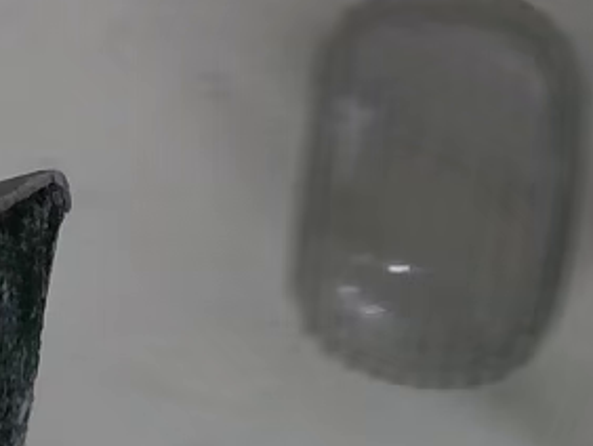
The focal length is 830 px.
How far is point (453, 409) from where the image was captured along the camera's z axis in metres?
0.146

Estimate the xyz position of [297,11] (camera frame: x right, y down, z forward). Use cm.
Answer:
(0.0, -4.1, 15.6)

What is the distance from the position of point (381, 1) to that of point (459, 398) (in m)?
0.075

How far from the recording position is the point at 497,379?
0.477 ft

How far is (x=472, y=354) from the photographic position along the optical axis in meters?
0.148

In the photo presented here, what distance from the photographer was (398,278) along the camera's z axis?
0.499 feet

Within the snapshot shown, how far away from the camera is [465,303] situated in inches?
5.90

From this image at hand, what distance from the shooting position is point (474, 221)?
0.152 meters

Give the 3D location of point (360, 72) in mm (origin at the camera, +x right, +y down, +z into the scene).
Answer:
(12, -29, 155)

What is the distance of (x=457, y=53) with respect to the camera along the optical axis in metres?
0.154

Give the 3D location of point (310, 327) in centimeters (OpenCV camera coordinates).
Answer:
(0.2, 1.9, 15.1)

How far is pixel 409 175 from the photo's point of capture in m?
0.154

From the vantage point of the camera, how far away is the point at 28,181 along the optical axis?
0.307ft
